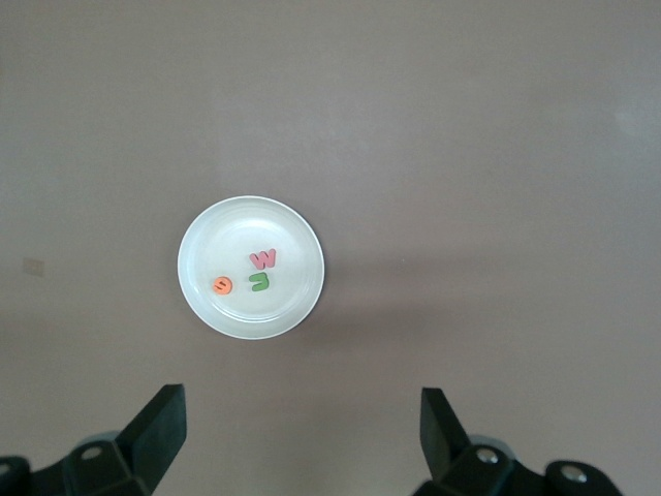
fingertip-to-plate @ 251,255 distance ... 16.0 in
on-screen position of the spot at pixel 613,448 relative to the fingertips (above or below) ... below
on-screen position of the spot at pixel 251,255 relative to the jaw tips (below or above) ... above
